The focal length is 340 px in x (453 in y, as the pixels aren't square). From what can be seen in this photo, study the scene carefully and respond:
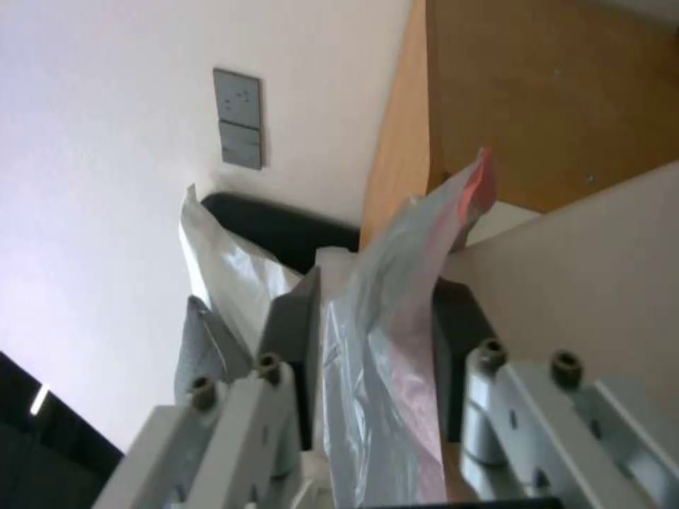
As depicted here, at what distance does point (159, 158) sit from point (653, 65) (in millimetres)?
897

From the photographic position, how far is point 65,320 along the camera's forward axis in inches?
56.77

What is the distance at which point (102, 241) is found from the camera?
3.409ft

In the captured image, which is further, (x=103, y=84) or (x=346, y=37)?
(x=103, y=84)

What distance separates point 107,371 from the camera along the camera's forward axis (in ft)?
5.087

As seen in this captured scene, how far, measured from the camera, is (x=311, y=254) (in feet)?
2.821

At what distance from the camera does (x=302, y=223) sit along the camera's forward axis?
33.47 inches

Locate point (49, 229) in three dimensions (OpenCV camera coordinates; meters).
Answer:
(-0.879, -0.061, 1.034)

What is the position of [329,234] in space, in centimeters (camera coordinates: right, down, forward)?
(-2.4, -4.1, 85.8)

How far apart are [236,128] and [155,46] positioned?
0.175 m

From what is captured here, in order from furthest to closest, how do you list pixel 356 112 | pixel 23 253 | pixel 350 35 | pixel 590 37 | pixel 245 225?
pixel 23 253, pixel 245 225, pixel 356 112, pixel 350 35, pixel 590 37

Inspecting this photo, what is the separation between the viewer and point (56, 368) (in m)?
1.714

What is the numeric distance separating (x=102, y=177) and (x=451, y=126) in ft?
2.909

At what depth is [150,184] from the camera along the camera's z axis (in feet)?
2.803

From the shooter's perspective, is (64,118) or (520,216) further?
(64,118)

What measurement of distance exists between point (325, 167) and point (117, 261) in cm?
78.7

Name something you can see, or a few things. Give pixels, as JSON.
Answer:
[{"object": "film", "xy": [382, 353]}]

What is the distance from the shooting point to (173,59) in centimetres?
63.7
